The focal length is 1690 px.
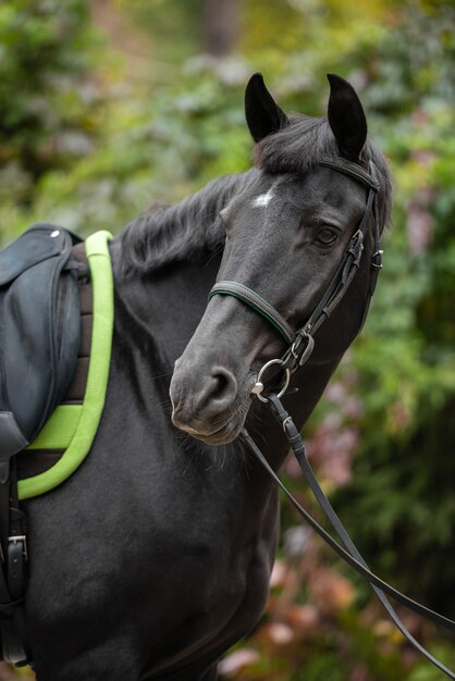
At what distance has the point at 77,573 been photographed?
4.46 metres

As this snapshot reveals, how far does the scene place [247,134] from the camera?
1227cm

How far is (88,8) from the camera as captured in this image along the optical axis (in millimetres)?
13992

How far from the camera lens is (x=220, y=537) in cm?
458

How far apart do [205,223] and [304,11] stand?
2229 centimetres

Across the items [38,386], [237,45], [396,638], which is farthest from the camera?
[237,45]

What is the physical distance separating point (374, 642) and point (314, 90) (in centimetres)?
458

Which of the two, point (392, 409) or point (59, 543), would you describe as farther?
point (392, 409)

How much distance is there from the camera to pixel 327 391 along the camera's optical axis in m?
10.4

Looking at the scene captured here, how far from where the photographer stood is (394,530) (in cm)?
1147

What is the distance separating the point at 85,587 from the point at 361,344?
5993 mm

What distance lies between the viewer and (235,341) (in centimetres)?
404

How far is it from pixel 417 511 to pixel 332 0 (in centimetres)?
1612

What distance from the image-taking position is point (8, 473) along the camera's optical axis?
178 inches

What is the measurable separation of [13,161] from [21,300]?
346 inches

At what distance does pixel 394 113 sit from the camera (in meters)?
11.7

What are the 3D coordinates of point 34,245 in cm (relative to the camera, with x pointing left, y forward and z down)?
(57, 501, -28)

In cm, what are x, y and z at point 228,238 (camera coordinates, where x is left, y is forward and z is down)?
(0, 436, -26)

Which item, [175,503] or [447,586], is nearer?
[175,503]

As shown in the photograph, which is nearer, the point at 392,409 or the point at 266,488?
the point at 266,488

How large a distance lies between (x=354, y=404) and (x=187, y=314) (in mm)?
5521

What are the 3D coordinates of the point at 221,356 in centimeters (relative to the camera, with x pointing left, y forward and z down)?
(1, 396, 4)

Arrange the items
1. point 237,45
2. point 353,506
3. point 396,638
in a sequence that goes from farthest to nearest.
point 237,45 > point 353,506 > point 396,638
